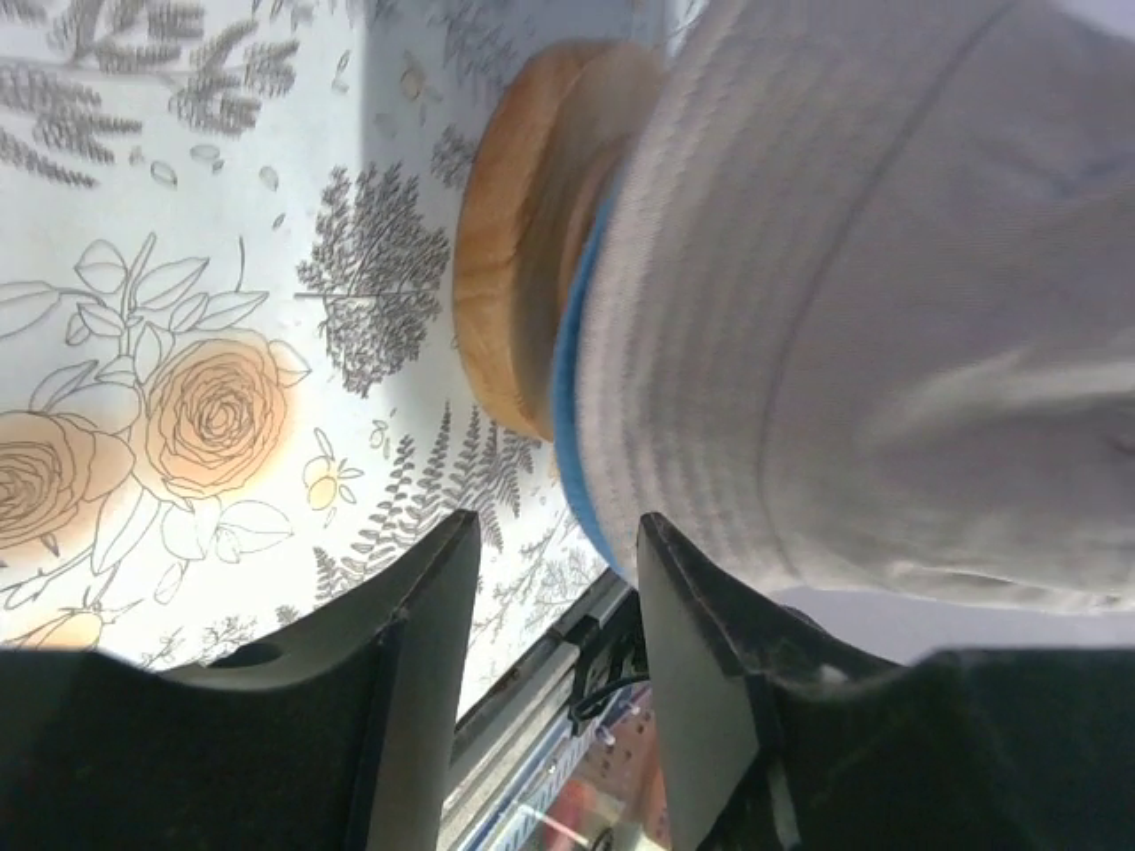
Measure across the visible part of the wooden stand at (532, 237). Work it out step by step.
Actual size: about 12.7 cm
Edges: (481, 403), (593, 42)
Size in the image = sqrt((593 - 481)^2 + (403 - 42)^2) = 378 px
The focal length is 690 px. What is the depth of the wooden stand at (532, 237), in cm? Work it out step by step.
Distance from the camera = focal length * actual size / size in the image = 690 * 12.7 / 378 = 23.2 cm
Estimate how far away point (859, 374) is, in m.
0.152
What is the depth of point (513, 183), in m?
0.209
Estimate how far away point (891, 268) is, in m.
0.150
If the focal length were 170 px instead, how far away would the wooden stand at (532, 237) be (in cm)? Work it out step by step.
Distance from the camera = focal length * actual size / size in the image = 170 * 12.7 / 378 = 5.7 cm
